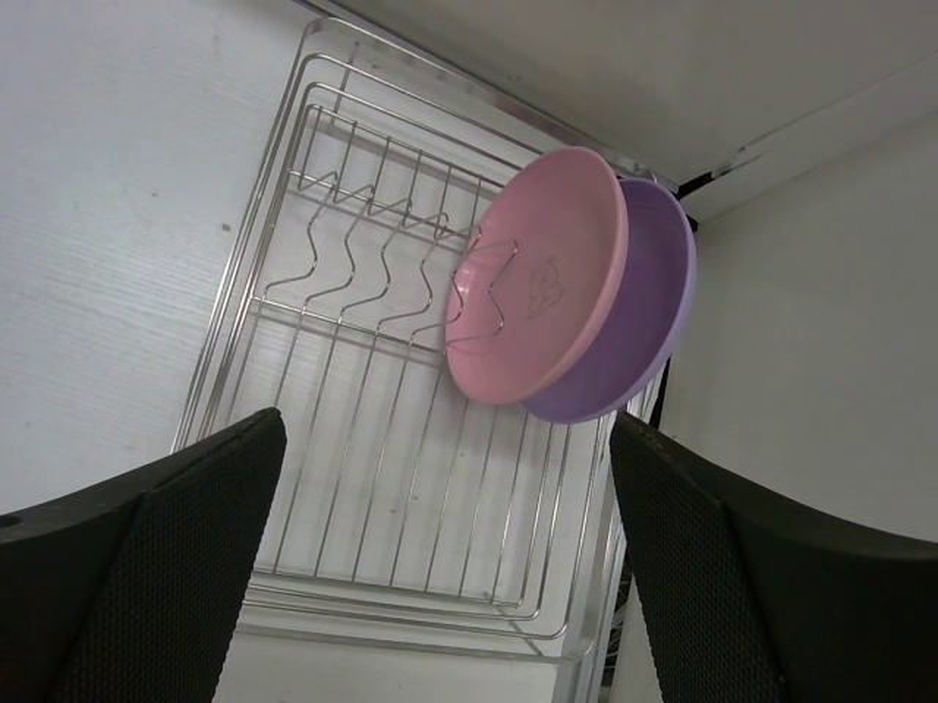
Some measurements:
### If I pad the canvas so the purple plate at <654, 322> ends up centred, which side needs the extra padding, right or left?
right

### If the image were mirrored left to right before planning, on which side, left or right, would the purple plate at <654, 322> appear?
left

